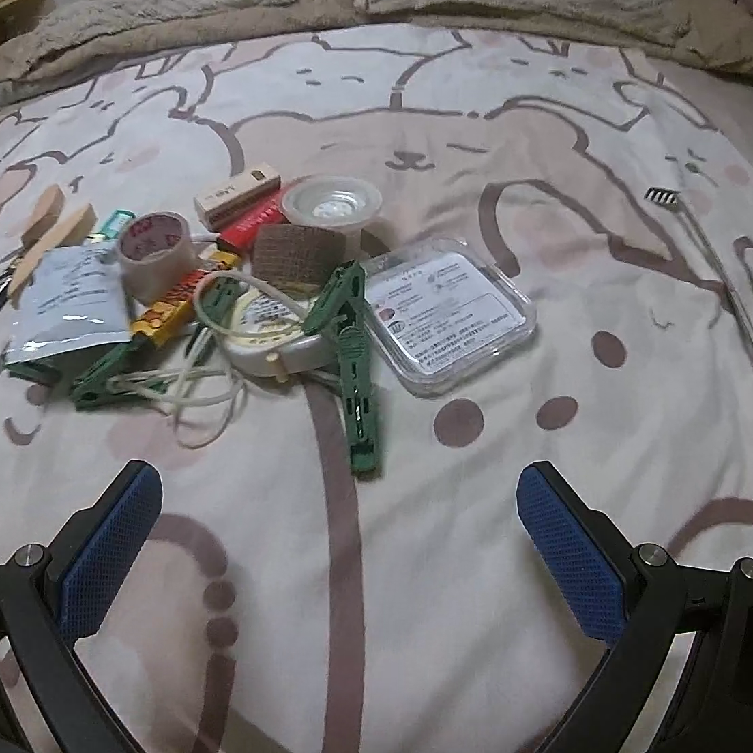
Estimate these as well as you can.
**Question:** Trading the positions of the brown bandage roll seen at (x=297, y=260) and the long metal back scratcher, which of them, the long metal back scratcher or the brown bandage roll seen at (x=297, y=260), moves to the right?
**Answer:** The brown bandage roll

**Question:** Moving the long metal back scratcher away from the photo's centre by pushing: which side is the pusher on, left or right?
**Answer:** Left

**Question:** An arrow drawn on the photo from the brown bandage roll seen at (x=297, y=260) to the tape roll seen at (x=157, y=254) points which way horizontally, left or right?
**Answer:** Left

